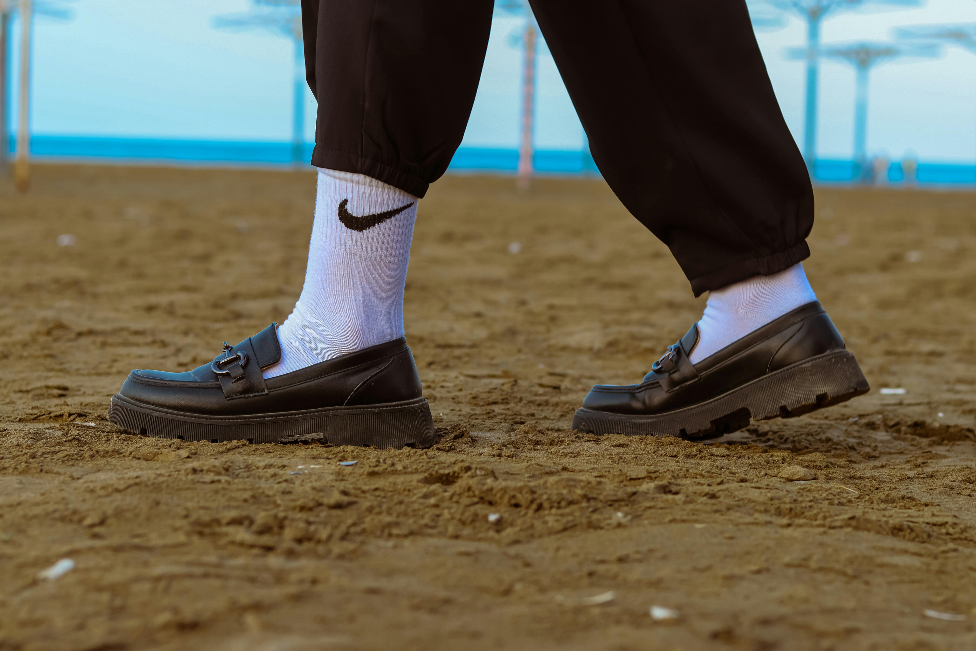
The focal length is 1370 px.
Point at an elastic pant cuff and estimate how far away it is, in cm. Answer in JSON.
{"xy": [750, 268], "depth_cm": 118.7}
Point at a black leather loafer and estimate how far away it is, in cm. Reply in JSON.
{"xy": [281, 399], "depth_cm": 116.6}
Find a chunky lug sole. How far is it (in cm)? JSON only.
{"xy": [287, 425], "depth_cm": 117.0}
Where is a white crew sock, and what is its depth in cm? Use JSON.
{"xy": [348, 273], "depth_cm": 116.4}
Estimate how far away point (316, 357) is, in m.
1.172
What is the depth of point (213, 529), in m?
0.918
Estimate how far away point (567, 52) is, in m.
1.180
